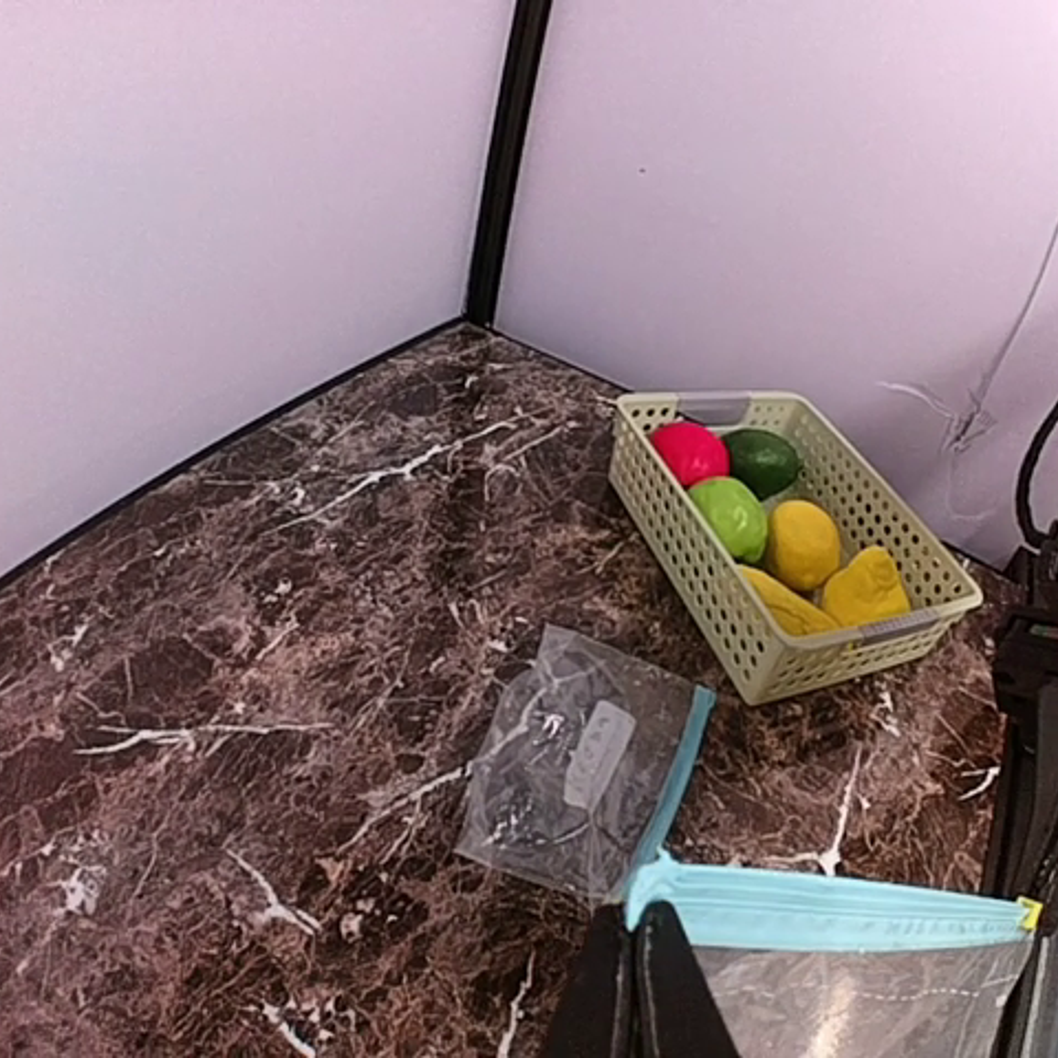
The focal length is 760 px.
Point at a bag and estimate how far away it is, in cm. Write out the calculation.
Position in the image: (585, 761)
Edges: (490, 732), (675, 810)
Apparent span = √((675 − 490)² + (810 − 732)²) = 201 px
Actual span ≈ 12.4 cm
Distance from the camera = focal length × actual span / apparent span = 760 × 12.4 / 201 = 46.9 cm
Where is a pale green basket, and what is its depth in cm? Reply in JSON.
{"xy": [772, 662], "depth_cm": 48.4}
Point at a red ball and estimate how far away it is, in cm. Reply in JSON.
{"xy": [697, 457], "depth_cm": 62.9}
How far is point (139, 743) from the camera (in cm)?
38.9
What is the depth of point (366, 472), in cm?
63.2
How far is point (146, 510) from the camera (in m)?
0.54
